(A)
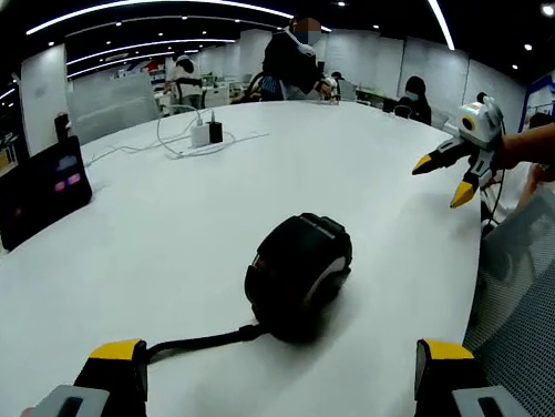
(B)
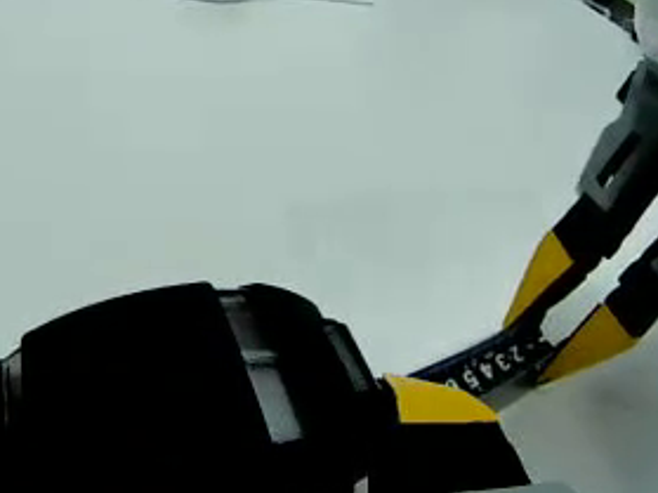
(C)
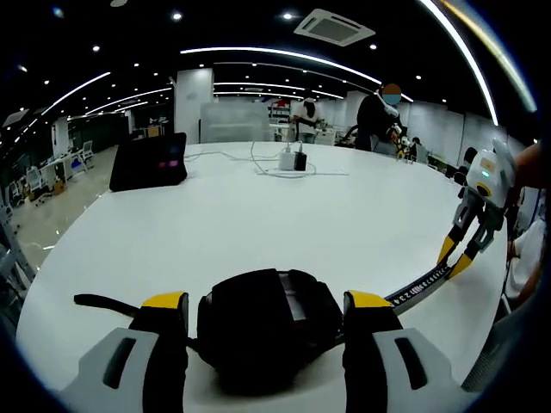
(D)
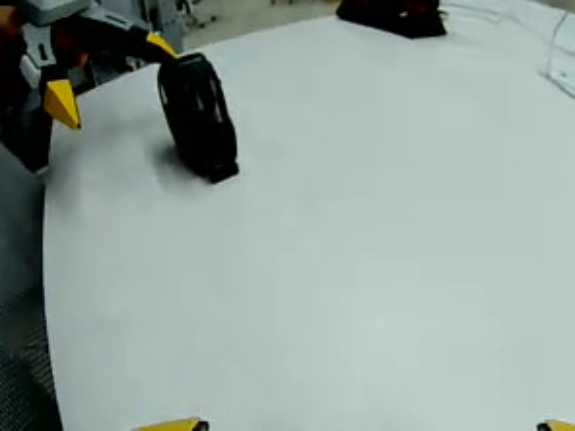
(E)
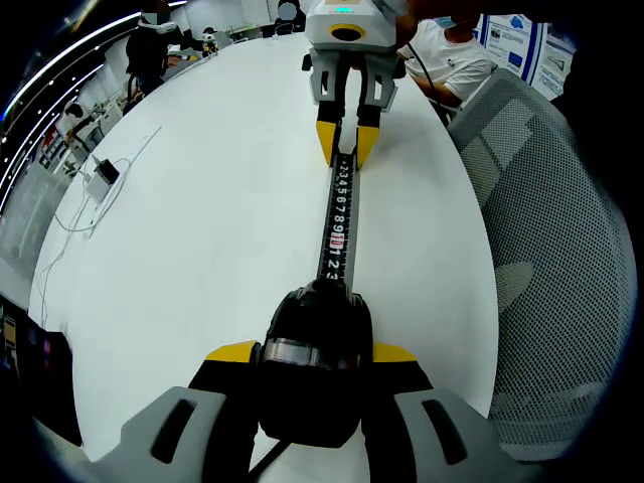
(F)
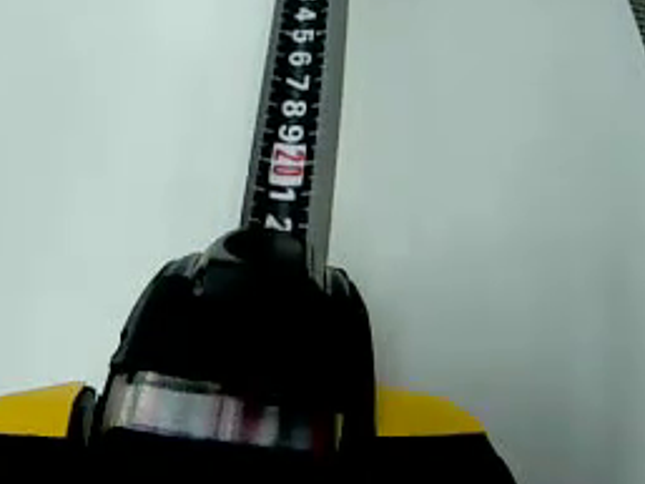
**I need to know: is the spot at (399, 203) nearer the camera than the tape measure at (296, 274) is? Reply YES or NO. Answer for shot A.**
NO.

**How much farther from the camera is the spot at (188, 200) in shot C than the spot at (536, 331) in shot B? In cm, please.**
11.6

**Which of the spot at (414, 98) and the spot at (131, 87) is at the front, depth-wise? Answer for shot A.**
spot at (131, 87)

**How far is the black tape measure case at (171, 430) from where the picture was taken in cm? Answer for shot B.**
7.6

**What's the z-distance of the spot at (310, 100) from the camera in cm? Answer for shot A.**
155.5

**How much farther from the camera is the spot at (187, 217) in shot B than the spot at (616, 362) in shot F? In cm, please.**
4.9

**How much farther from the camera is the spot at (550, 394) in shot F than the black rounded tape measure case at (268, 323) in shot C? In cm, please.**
9.6

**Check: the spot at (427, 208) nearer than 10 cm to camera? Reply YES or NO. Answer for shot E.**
NO.

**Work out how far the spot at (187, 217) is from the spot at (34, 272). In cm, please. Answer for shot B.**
7.4

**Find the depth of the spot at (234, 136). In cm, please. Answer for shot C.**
109.8

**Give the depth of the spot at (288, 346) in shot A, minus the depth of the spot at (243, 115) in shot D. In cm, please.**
-22.6

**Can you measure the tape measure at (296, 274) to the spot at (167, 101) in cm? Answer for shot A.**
347.2

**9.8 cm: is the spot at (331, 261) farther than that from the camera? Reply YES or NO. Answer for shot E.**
YES.

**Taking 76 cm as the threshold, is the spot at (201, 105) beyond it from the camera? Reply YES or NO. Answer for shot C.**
YES.

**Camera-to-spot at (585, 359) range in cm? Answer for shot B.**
18.8

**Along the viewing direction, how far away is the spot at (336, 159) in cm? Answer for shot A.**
52.3

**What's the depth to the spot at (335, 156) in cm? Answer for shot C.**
84.4

